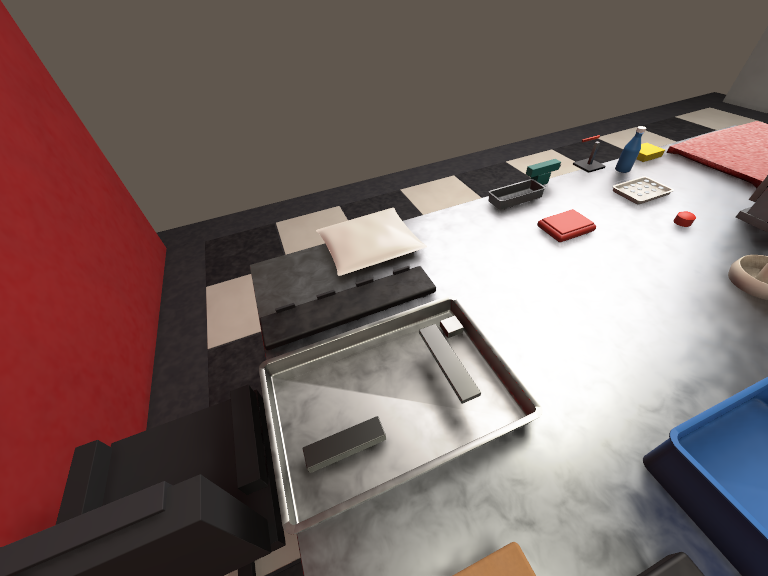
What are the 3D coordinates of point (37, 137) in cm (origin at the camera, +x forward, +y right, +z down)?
(160.5, -166.2, -72.2)

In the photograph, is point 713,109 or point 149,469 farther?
point 713,109

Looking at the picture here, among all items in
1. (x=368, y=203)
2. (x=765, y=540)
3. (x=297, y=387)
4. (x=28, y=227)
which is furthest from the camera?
(x=368, y=203)

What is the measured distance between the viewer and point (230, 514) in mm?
709

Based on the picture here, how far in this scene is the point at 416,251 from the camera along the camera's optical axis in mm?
1237

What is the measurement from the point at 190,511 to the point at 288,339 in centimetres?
44.9

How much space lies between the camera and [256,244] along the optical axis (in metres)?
2.743

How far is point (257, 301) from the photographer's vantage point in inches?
43.63

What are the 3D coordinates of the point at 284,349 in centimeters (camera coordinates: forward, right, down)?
(96.5, -28.7, 17.7)

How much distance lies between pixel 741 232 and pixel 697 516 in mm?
1100

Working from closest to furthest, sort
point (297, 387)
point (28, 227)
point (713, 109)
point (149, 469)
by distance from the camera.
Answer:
point (297, 387) < point (149, 469) < point (28, 227) < point (713, 109)

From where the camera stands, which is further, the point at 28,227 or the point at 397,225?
the point at 28,227

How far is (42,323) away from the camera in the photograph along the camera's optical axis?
1271 millimetres

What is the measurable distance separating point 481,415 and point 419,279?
0.461m

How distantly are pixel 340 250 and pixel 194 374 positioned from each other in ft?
4.351

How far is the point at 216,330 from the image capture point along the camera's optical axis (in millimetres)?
2124

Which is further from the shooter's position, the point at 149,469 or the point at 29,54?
the point at 29,54

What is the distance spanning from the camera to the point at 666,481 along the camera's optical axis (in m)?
0.652

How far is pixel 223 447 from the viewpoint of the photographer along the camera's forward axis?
42.37 inches

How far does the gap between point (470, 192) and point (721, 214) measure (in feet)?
6.496

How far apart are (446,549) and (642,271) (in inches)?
40.12

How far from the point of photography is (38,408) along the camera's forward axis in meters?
1.137

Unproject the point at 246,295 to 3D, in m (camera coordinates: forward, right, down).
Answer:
(2.329, -0.957, 0.052)
